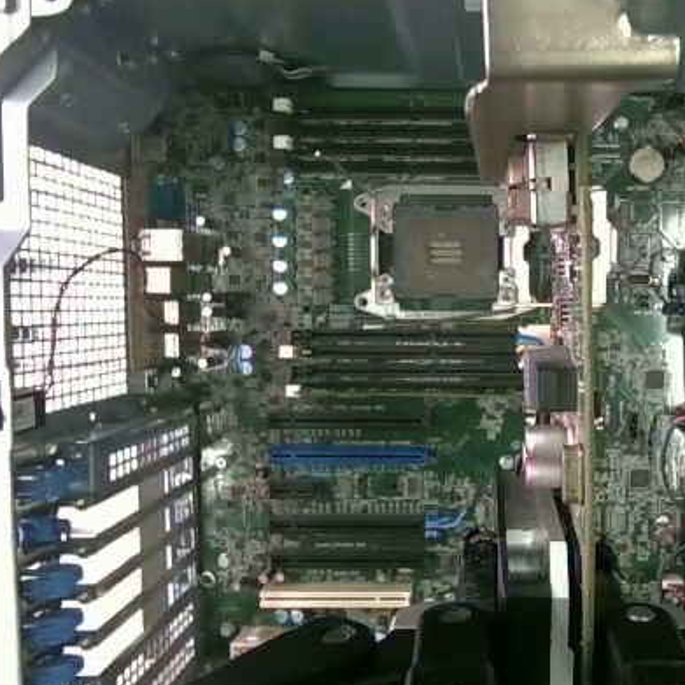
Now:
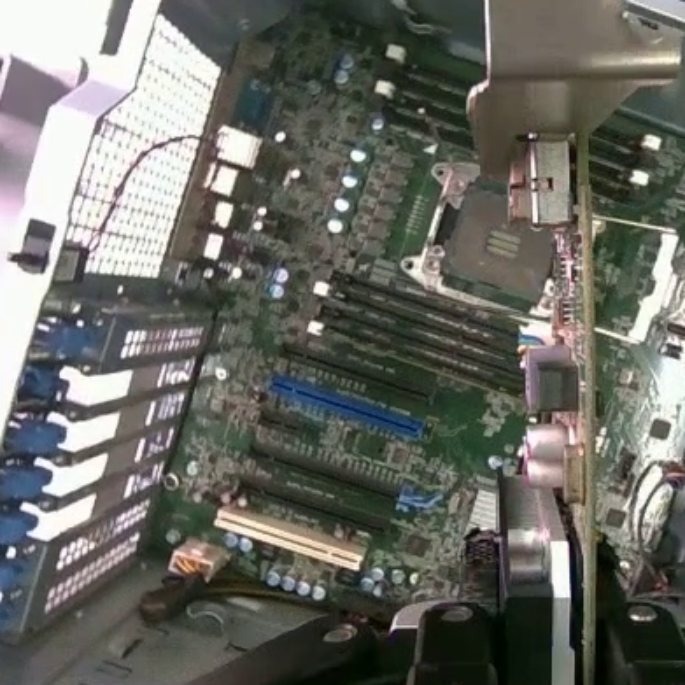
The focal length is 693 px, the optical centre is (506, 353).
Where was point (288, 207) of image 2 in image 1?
[230, 285]
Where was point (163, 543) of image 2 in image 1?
[219, 640]
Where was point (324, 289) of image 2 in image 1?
[290, 351]
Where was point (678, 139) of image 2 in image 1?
hidden
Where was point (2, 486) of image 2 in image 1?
[36, 638]
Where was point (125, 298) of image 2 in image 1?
[98, 424]
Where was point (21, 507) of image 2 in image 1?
[63, 651]
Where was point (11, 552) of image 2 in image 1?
out of view
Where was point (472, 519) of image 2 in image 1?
hidden
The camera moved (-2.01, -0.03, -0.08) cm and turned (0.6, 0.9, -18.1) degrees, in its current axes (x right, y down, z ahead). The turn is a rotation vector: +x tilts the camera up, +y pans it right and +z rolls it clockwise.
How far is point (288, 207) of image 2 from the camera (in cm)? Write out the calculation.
Same point in image 1: (230, 285)
Lens distortion: small
With the camera's turn undone = (230, 285) rotated by (-0.6, -0.9, 18.1) degrees = (252, 207)
Shift in x = 252 − 288 = -36 px
Pixels from centre = 252 − 506 = -254 px
Depth = (focal length × move right − pixels from centre × move ahead) / shift = (693 × (-2.01) − (-254) × (-0.08)) / (-36) = (-1392.93 − 20.32) / (-36) = -1413.25 / (-36) = 39.3 cm
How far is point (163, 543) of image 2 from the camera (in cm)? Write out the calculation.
Same point in image 1: (219, 640)
Lens distortion: small
With the camera's turn undone = (219, 640) rotated by (-0.6, -0.9, 18.1) degrees = (128, 544)
Shift in x = 128 − 163 = -35 px
Pixels from centre = 128 − 506 = -378 px
Depth = (focal length × move right − pixels from centre × move ahead) / shift = (693 × (-2.01) − (-378) × (-0.08)) / (-35) = (-1392.93 − 30.24) / (-35) = -1423.17 / (-35) = 40.7 cm
